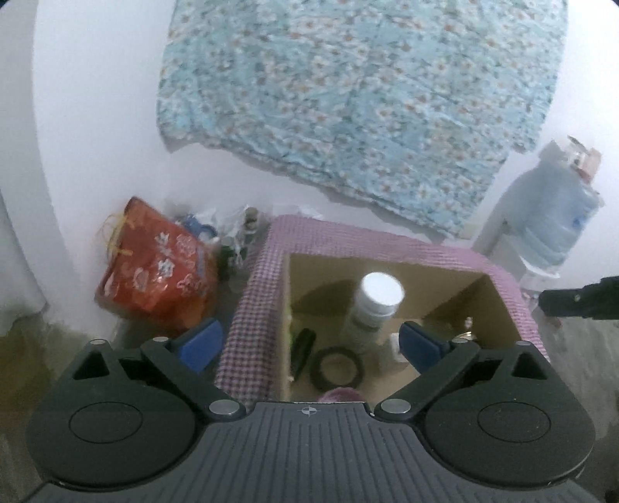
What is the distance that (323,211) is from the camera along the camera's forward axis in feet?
3.572

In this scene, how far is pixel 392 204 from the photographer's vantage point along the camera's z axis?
1022 mm

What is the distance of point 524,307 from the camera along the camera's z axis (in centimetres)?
49.7

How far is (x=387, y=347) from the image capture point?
342mm

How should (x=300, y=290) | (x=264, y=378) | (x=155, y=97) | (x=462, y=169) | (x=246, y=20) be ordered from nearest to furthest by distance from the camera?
(x=264, y=378) < (x=300, y=290) < (x=246, y=20) < (x=155, y=97) < (x=462, y=169)

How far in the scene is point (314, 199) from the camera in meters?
1.059

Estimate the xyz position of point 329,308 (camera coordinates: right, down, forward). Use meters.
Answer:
(0.025, 0.073, 0.397)

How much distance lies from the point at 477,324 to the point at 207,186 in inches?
39.17

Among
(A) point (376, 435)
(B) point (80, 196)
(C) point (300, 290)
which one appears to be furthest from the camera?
(B) point (80, 196)

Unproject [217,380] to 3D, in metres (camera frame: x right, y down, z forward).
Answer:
(-0.110, 0.146, 0.305)

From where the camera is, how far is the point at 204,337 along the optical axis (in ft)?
0.377

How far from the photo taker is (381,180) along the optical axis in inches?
38.11

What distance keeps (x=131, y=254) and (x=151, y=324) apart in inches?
13.29

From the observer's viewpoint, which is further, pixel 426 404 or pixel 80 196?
pixel 80 196

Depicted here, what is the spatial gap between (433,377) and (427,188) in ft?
3.341

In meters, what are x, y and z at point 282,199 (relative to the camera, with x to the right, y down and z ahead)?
(-0.107, -0.209, 1.065)

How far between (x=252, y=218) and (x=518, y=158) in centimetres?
103.5

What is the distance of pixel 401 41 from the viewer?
0.666m

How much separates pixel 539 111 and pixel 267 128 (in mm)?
993

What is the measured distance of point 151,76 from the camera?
2.181 ft

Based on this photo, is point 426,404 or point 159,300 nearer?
point 426,404

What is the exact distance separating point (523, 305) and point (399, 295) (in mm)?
411

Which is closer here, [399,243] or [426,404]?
[426,404]
